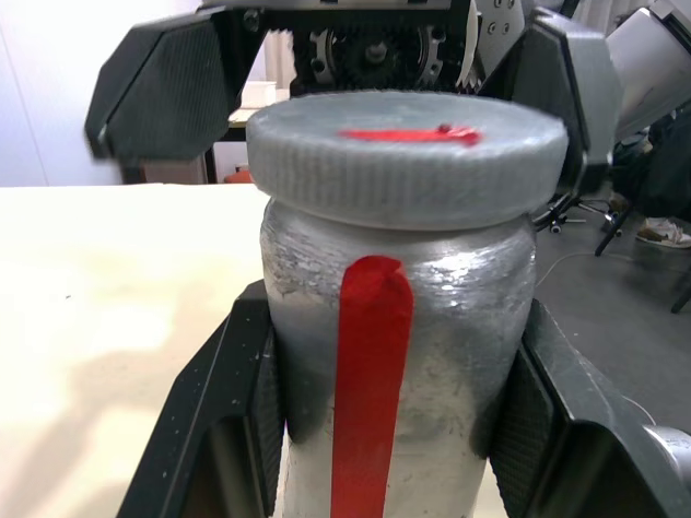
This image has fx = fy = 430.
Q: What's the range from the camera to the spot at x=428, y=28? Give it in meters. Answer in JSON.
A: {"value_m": 0.120}
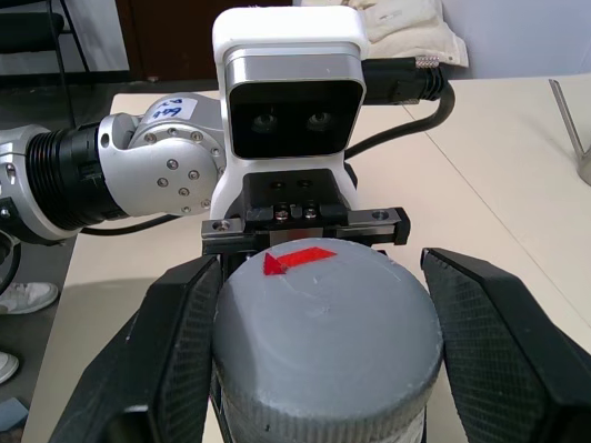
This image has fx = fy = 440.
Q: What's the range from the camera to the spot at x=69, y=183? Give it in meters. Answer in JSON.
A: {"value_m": 0.224}
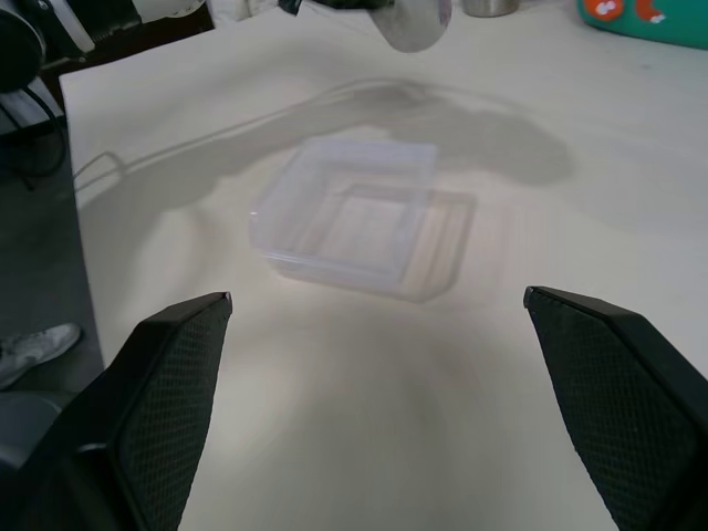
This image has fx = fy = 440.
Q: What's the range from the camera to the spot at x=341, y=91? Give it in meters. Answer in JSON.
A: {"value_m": 0.486}
